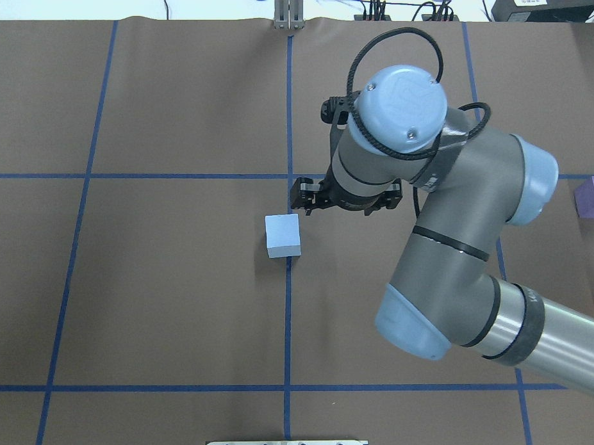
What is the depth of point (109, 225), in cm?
85.7
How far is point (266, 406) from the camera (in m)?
0.746
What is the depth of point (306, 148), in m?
0.926
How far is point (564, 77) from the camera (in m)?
0.990
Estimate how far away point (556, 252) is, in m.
0.851
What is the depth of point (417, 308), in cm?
40.5
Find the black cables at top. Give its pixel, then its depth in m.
(372, 11), 1.126 m
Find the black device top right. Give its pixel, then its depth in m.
(503, 11), 1.150 m
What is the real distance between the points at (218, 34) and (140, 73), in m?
0.201
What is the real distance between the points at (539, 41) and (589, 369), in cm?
87.5
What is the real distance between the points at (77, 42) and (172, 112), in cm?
30.3
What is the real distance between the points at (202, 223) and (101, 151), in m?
0.267
